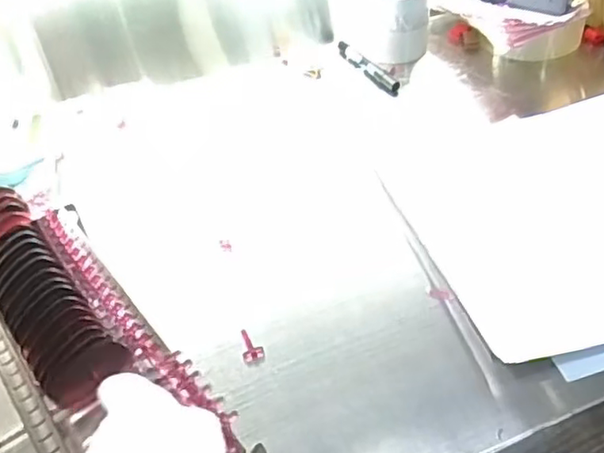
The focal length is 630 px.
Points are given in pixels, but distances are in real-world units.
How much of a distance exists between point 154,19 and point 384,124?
35.7 cm

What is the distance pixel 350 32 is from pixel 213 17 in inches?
8.60

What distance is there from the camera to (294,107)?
78.5 centimetres

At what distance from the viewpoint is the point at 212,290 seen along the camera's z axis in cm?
54.6

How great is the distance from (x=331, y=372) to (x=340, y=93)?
1.390 feet

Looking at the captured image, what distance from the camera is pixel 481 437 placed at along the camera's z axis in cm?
43.9

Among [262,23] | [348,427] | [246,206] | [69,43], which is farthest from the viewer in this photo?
[262,23]

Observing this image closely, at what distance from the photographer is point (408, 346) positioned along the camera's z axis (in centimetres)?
49.3

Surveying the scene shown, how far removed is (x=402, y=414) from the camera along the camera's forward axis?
456 mm

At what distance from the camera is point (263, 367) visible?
49.3cm

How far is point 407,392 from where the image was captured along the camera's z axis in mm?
468

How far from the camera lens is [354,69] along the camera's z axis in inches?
32.45

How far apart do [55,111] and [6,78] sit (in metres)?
0.085

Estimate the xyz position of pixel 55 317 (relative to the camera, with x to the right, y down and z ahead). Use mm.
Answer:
(-167, 62, 426)

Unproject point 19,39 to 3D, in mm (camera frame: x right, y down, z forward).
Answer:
(-361, -239, 802)

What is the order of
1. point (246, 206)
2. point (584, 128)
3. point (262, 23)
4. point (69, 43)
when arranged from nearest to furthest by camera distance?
point (246, 206) < point (584, 128) < point (69, 43) < point (262, 23)

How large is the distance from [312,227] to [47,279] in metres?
0.253

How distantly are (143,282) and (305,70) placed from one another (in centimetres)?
40.7

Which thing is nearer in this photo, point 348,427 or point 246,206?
point 348,427

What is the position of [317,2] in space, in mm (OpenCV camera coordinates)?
(23, -335, 939)

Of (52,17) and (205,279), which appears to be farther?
(52,17)

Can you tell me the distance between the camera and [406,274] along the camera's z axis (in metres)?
0.545

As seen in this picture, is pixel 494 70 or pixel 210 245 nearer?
pixel 210 245
